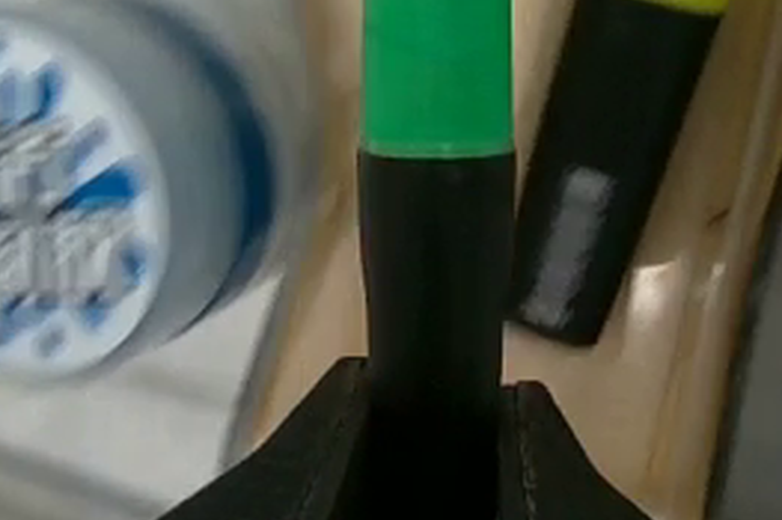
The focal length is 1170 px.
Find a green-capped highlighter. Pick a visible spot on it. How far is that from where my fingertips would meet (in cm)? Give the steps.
Where the fingertips would meet: at (443, 403), depth ~ 14.9 cm
Green-capped highlighter: at (435, 126), depth ~ 11.7 cm
Ahead = object depth - fingertip depth = 11.7 - 14.9 = -3.2 cm
Right of the fingertips ~ 0.1 cm
Down from the fingertips ~ -3.1 cm
Distance = sqrt(ahead**2 + right**2 + down**2) = sqrt((-3.2)**2 + 0.1**2 + (-3.1)**2) = 4.5 cm
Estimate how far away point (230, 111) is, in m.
0.193
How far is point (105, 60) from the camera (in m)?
0.177
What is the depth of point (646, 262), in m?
0.240
